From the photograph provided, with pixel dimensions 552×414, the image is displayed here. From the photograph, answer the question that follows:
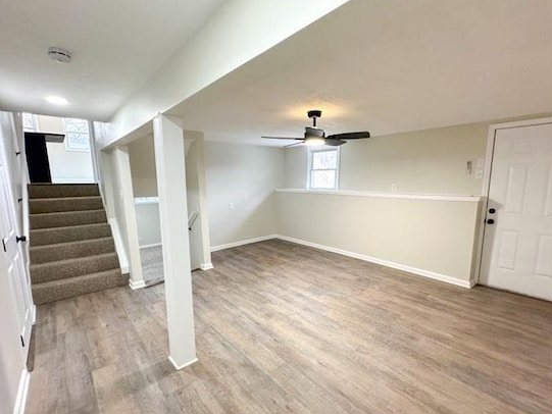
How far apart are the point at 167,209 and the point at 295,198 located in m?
4.23

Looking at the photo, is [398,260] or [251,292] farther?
[398,260]

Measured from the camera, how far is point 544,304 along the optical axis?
2.88m

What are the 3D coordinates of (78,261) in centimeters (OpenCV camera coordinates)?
(-279, 79, 385)

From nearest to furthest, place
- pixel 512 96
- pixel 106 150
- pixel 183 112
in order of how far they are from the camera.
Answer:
pixel 183 112 < pixel 512 96 < pixel 106 150

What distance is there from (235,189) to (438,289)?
4244mm

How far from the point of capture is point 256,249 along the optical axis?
18.4 ft

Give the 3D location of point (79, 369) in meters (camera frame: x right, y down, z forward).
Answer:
(-1.63, 1.36, 2.21)

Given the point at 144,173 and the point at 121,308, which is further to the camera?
the point at 144,173

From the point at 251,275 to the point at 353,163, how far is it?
2.93 meters

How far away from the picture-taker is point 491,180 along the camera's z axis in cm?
333

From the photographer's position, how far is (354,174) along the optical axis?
5085mm

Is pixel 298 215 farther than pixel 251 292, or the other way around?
pixel 298 215

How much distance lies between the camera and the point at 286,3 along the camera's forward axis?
971mm

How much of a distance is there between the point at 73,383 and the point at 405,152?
4.94 metres

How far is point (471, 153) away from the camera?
3503 millimetres

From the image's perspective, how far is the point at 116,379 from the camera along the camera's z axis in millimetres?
2058

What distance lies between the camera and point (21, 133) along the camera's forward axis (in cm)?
462

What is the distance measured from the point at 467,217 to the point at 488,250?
1.83ft

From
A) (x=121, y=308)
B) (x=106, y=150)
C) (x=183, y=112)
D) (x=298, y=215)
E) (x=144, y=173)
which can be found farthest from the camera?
(x=298, y=215)

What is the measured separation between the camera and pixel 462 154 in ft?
11.8

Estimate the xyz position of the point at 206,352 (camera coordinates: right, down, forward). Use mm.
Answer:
(-617, 1323, 2326)

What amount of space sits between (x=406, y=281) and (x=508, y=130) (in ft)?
7.90
